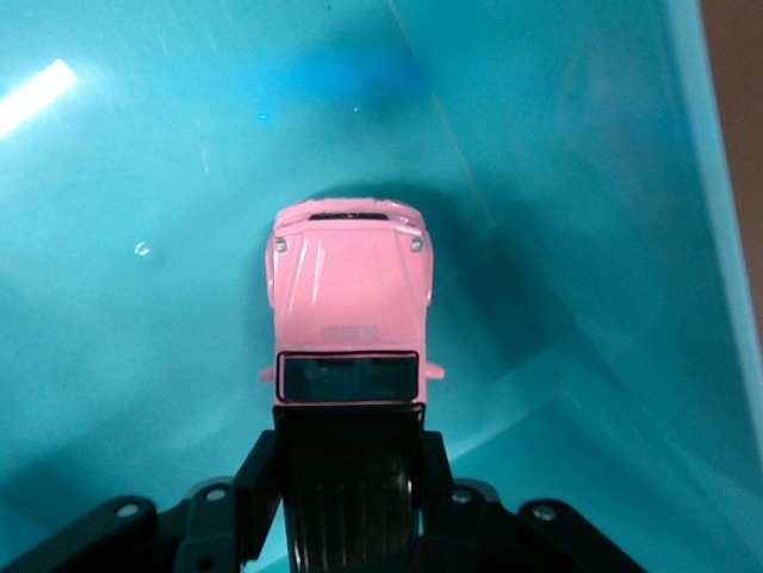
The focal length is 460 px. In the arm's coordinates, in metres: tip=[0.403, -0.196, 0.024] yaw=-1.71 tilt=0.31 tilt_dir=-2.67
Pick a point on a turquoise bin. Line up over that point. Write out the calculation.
Turquoise bin: pixel (550, 131)
Going straight down, the gripper lands at: (353, 456)
Error right in the picture ≈ 0.048 m
Error up in the picture ≈ 0.110 m
Picture right, in the arm's axes = (cos(yaw), sin(yaw)) = (cos(-1.71), sin(-1.71)) = (-0.139, -0.990)
Picture up, in the arm's axes = (-sin(yaw), cos(yaw)) = (0.990, -0.139)
Move = error right × picture right + error up × picture up = 0.048 × (-0.139, -0.990) + 0.110 × (0.990, -0.139) = (0.102, -0.063) m
Goal = tip + move = (0.403, -0.196) + (0.102, -0.063) = (0.505, -0.259) m
Length of the move = √(0.102² + (-0.063)²) = 0.120 m
Lined up before the move (within 0.02 m)? 0.120 ≥ 0.02, so no
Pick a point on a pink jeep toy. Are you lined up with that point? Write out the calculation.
Pink jeep toy: pixel (348, 262)
Going straight down, the gripper lands at: (353, 456)
Error right in the picture ≈ 0.001 m
Error up in the picture ≈ 0.070 m
Picture right, in the arm's axes = (cos(yaw), sin(yaw)) = (cos(-1.71), sin(-1.71)) = (-0.139, -0.990)
Picture up, in the arm's axes = (-sin(yaw), cos(yaw)) = (0.990, -0.139)
Move = error right × picture right + error up × picture up = 0.001 × (-0.139, -0.990) + 0.070 × (0.990, -0.139) = (0.069, -0.011) m
Goal = tip + move = (0.403, -0.196) + (0.069, -0.011) = (0.472, -0.207) m
Length of the move = √(0.069² + (-0.011)²) = 0.070 m
Lined up (within 0.02 m)? 0.070 ≥ 0.02, so no
